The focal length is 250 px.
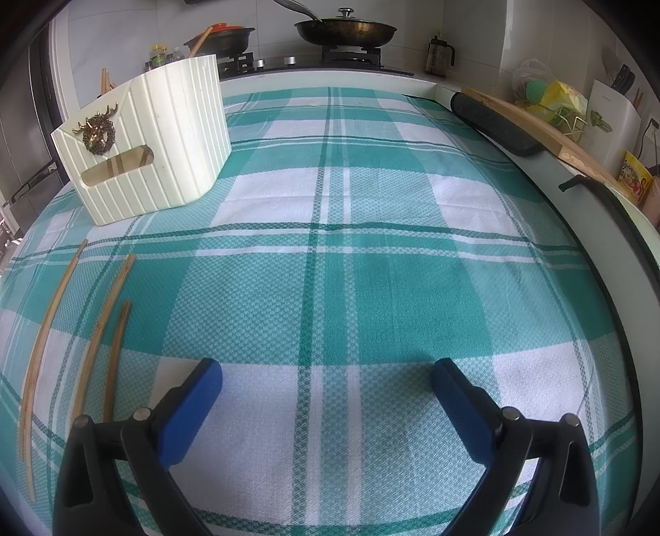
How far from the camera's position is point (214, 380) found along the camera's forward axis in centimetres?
9.9

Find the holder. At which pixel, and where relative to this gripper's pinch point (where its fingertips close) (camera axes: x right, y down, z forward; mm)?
[152, 149], offset (-135, -142, 11)

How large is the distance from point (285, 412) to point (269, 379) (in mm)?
17

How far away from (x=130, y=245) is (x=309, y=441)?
198 millimetres

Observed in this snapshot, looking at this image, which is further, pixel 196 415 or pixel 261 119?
pixel 261 119

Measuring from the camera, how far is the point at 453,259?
0.151 meters

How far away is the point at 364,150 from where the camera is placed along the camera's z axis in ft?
0.800

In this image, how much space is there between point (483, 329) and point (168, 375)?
171mm

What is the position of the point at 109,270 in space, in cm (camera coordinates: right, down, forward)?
(-17.4, -1.2, 14.9)

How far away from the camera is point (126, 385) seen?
0.099 metres

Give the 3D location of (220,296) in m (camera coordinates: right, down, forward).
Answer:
(-0.060, 0.006, 0.136)

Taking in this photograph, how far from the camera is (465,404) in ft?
0.238

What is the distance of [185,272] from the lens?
0.479ft

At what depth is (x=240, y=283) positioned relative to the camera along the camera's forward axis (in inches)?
5.54

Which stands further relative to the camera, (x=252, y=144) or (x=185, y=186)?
(x=252, y=144)

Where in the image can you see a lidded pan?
(344,29)

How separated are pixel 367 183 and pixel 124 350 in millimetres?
219

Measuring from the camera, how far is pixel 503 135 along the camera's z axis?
24.4cm

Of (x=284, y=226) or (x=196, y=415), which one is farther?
(x=284, y=226)
